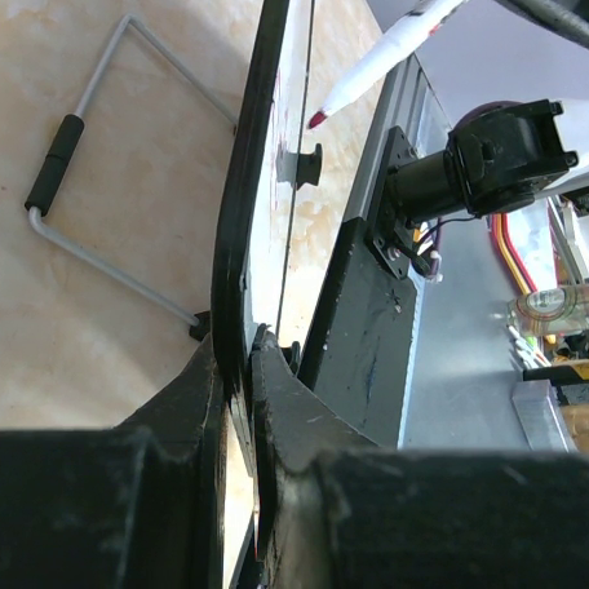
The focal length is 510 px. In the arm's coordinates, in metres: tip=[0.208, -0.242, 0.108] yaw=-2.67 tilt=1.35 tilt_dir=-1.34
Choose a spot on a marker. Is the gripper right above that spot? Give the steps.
Marker: pixel (439, 8)
Where the gripper would land: (70, 384)
Error right in the picture ≈ 0.016 m
Error up in the picture ≈ 0.093 m
Picture right, in the arm's axes = (cos(yaw), sin(yaw)) = (cos(-2.67), sin(-2.67)) = (-0.891, -0.454)
Picture up, in the arm's axes = (-sin(yaw), cos(yaw)) = (0.454, -0.891)
Move = error right × picture right + error up × picture up = 0.016 × (-0.891, -0.454) + 0.093 × (0.454, -0.891) = (0.028, -0.090) m
Target = tip + move = (0.208, -0.242) + (0.028, -0.090) = (0.236, -0.332) m
Length of the move = √(0.028² + (-0.090)²) = 0.094 m
Lined up (within 0.02 m)? 0.094 ≥ 0.02, so no
